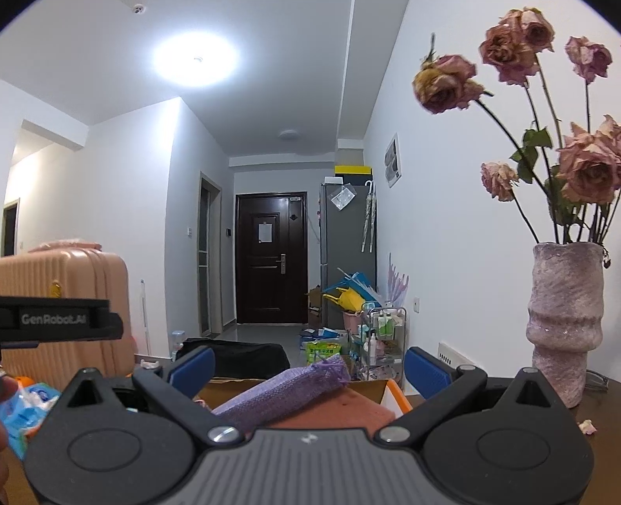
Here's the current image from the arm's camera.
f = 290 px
Query: What's the distance from my viewpoint to the spot at (x=203, y=88)?
Options: 245.9 centimeters | 375.5 centimeters
Result: 245.9 centimeters
Query: Could you estimate how far the spot at (x=119, y=141) is from the camera?
Options: 519.8 centimeters | 250.3 centimeters
Result: 250.3 centimeters
Query: Could you estimate how far the orange-pink sponge near (x=341, y=409) is from the camera?
Options: 7.2 centimeters | 20.5 centimeters | 12.1 centimeters | 4.2 centimeters
Result: 20.5 centimeters
Query: Of the box near (x=396, y=393) and the spot at (x=160, y=279), which lies nearer to the camera?
Options: the box near (x=396, y=393) | the spot at (x=160, y=279)
Result: the box near (x=396, y=393)
Query: I'd like to know the distance between the box near (x=396, y=393) and the orange-pink sponge near (x=341, y=409).
Options: 6.1 centimeters | 9.8 centimeters
Result: 9.8 centimeters
